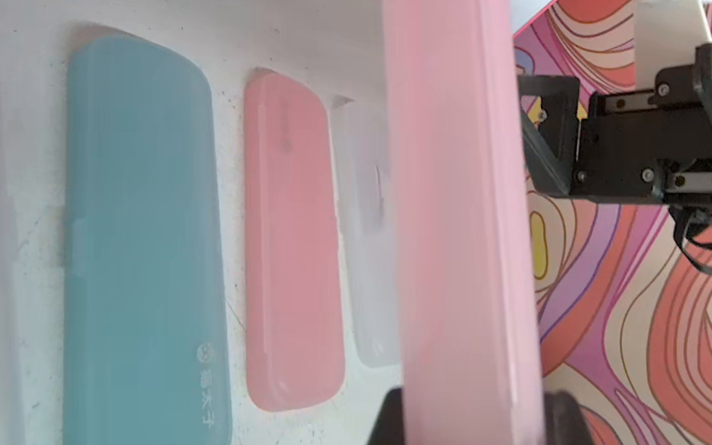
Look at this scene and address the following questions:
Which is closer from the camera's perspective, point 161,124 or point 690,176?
point 690,176

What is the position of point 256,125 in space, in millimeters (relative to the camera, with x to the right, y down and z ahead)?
(-66, -67, 405)

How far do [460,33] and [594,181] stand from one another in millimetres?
247

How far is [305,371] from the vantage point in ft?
1.276

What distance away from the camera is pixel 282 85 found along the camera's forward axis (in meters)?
0.426

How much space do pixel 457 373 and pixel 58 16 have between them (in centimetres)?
31.2

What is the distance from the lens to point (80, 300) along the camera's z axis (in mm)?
292

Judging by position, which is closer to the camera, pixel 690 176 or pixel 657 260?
pixel 690 176

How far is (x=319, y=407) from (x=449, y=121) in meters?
0.364

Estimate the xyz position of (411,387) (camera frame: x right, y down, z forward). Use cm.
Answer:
(0.8, 1.9, 7.5)

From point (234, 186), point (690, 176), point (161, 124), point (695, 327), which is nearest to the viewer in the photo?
point (690, 176)

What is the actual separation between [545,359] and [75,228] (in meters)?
0.670

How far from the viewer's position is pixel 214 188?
36.3 centimetres

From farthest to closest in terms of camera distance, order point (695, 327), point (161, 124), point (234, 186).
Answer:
point (695, 327), point (234, 186), point (161, 124)

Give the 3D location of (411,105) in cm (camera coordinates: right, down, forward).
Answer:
(0.8, -1.5, 7.3)

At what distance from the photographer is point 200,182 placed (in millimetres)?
355

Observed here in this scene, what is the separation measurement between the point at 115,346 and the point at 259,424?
4.26 inches

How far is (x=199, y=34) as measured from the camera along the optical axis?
0.388 meters

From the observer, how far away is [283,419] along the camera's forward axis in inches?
15.12

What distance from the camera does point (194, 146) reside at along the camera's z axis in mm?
357

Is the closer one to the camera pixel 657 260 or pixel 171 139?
pixel 171 139

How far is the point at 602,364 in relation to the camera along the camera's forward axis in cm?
74.4
